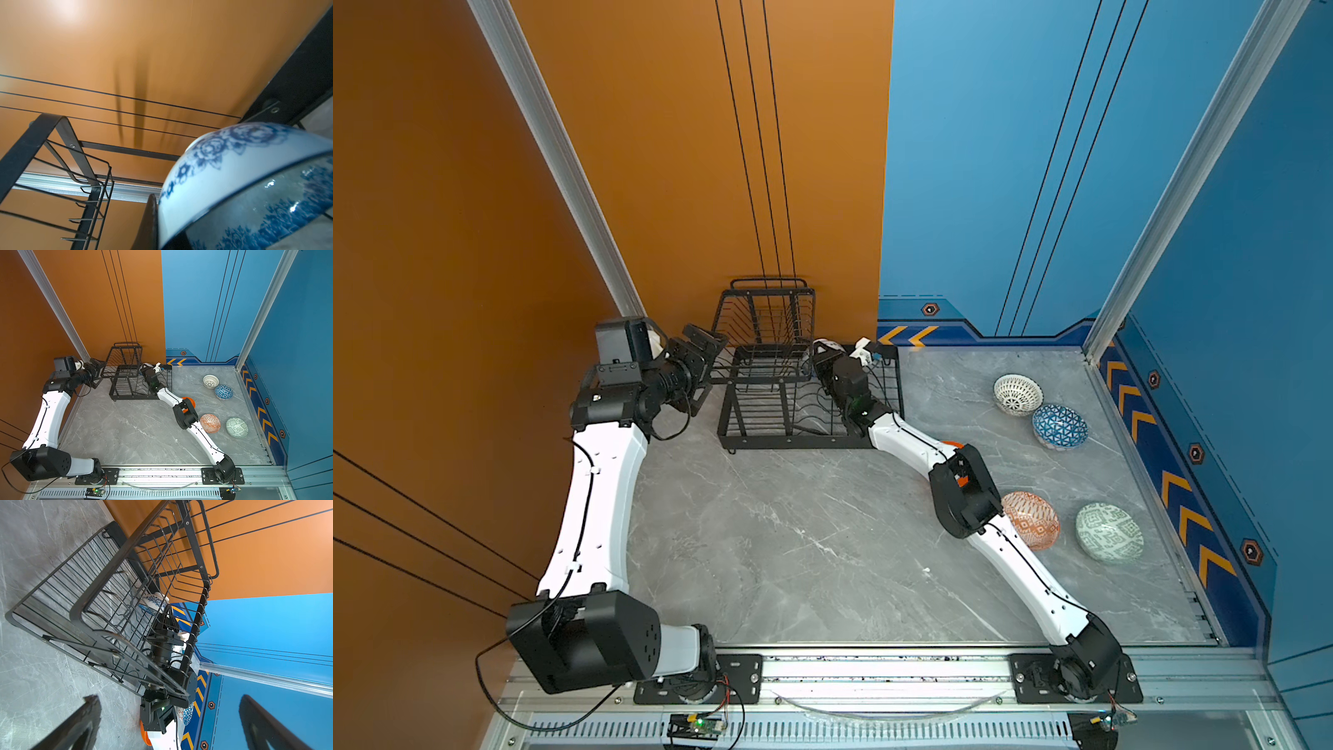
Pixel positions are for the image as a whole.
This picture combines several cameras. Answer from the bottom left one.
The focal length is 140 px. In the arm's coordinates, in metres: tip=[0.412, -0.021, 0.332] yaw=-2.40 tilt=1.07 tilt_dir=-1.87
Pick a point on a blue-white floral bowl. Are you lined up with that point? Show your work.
Blue-white floral bowl: pixel (154, 602)
Going straight down, the gripper lands at: (22, 651)
Gap right in the image ~ 0.235 m
Gap up in the image ~ 0.101 m
Image right, in the arm's axes = (cos(yaw), sin(yaw)) = (cos(-2.40), sin(-2.40)) = (-0.737, -0.675)
Image up, in the arm's axes = (-sin(yaw), cos(yaw)) = (0.675, -0.737)
Move = gap right * image right + gap up * image up = 0.235 * (-0.737, -0.675) + 0.101 * (0.675, -0.737) = (-0.105, -0.233) m
Goal = tip + move = (0.412, -0.021) + (-0.105, -0.233) = (0.307, -0.254) m
Distance to move = sqrt((-0.105)**2 + (-0.233)**2) = 0.256 m
Lined up (within 0.02 m)? 0.256 >= 0.02, so no
